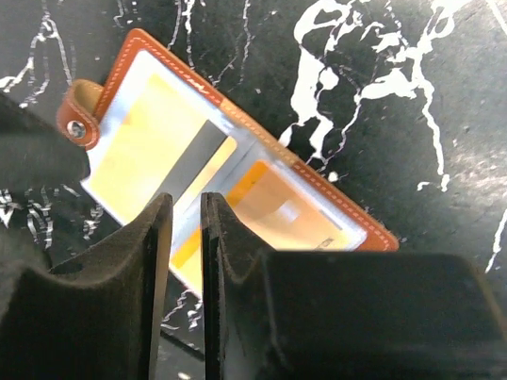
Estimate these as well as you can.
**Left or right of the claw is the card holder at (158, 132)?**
left

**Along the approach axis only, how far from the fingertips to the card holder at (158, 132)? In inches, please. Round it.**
2 in

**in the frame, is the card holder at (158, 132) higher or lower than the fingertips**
higher

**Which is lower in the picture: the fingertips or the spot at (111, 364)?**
the spot at (111, 364)

